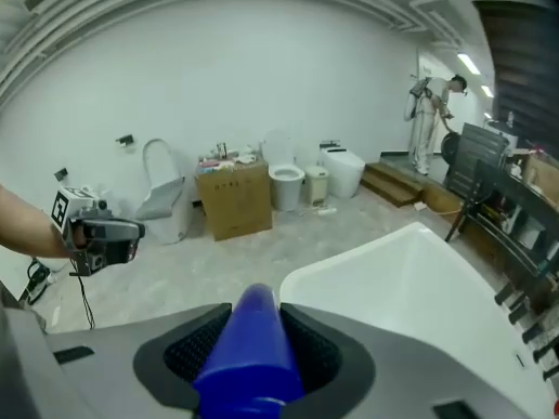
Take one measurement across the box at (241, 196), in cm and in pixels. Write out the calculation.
Real span ≈ 55.8 cm
Endpoints: (202, 205), (270, 190)
Span in pixels = √((270 - 202)² + (205 - 190)²) = 70 px
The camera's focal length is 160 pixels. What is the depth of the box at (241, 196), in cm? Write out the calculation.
Distance from the camera = focal length · real span / span in pixels = 160 · 55.8 / 70 = 127.5 cm
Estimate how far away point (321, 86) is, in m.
1.522
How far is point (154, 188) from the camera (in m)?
1.534
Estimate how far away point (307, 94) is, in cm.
156.5
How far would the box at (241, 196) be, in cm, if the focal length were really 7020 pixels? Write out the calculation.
Distance from the camera = focal length · real span / span in pixels = 7020 · 55.8 / 70 = 5595.9 cm
